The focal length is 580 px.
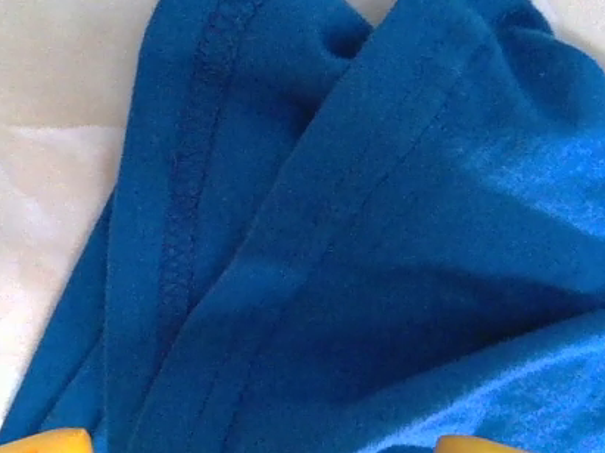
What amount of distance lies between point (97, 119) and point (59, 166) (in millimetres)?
13

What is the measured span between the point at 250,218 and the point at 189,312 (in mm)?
23

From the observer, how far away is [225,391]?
116 mm

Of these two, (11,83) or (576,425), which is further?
(576,425)

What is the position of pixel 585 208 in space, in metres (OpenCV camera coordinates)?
(0.058, -0.004, 0.124)

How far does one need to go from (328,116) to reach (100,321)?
0.213 feet

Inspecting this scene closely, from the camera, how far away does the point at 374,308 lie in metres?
0.12

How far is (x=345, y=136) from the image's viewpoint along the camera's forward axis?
115 millimetres

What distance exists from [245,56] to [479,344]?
0.08 m

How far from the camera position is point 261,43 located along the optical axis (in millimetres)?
115

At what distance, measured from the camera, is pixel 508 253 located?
0.412 ft

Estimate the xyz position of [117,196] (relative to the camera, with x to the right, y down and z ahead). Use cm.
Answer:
(-3.8, -0.6, 11.7)

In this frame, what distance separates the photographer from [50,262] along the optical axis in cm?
12.1

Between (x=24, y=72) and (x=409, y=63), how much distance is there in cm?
7.7

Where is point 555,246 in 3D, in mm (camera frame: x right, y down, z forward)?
(54, 4, 127)

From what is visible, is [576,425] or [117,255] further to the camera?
[576,425]

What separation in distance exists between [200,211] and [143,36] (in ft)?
0.12

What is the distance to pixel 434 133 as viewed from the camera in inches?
4.66

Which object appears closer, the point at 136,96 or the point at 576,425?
the point at 136,96

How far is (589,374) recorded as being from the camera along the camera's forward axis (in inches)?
5.24

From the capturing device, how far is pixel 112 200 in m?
0.12
